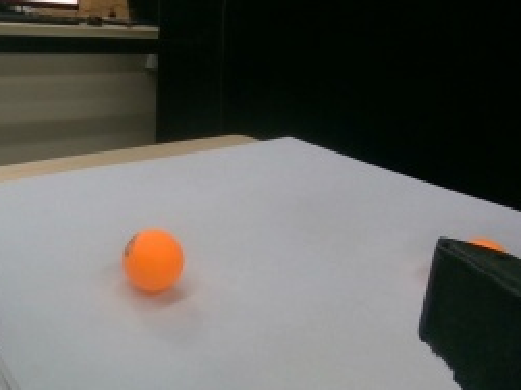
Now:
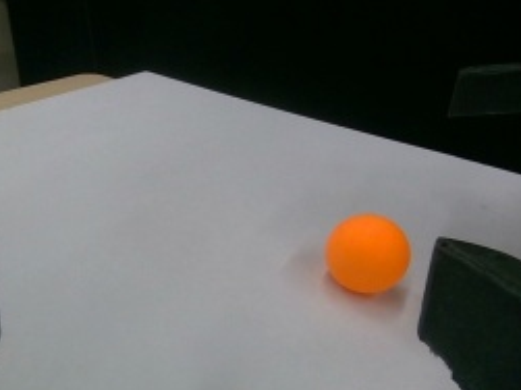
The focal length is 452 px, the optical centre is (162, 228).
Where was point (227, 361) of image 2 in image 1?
[373, 314]
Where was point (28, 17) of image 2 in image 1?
[173, 86]
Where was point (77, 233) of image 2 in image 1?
[261, 234]
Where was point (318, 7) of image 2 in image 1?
[441, 95]
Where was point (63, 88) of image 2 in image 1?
[221, 143]
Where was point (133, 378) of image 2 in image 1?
[314, 311]
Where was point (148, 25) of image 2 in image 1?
[277, 100]
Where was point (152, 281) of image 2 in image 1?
[317, 267]
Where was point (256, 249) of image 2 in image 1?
[389, 261]
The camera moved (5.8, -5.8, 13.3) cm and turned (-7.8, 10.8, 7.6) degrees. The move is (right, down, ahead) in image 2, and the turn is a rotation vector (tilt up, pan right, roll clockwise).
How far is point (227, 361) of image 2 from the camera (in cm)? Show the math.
Same point in image 1: (373, 314)
Lens distortion: small
Without the rotation = (373, 314) rotated by (7.8, -10.8, -7.6) degrees = (280, 227)
Disparity in y = 227 − 361 = -134 px
Pixels from centre = 227 − 228 = -1 px
Depth = (focal length × move down − pixels from centre × move ahead) ÷ disparity = (452 × (-5.8) − (-1) × 13.3) ÷ (-134) = (-2621.6 − (-13.3)) ÷ (-134) = -2608.3 ÷ (-134) = 19.5 cm
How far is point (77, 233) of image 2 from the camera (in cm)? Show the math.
Same point in image 1: (261, 234)
Lens distortion: small
Without the rotation = (261, 234) rotated by (7.8, -10.8, -7.6) degrees = (171, 165)
Disparity in x = 171 − 77 = 94 px
Pixels from centre = 171 − 162 = 9 px
Depth = (focal length × move right − pixels from centre × move ahead) ÷ disparity = (452 × 5.8 − 9 × 13.3) ÷ 94 = (2621.6 − 119.7) ÷ 94 = 2501.9 ÷ 94 = 26.6 cm
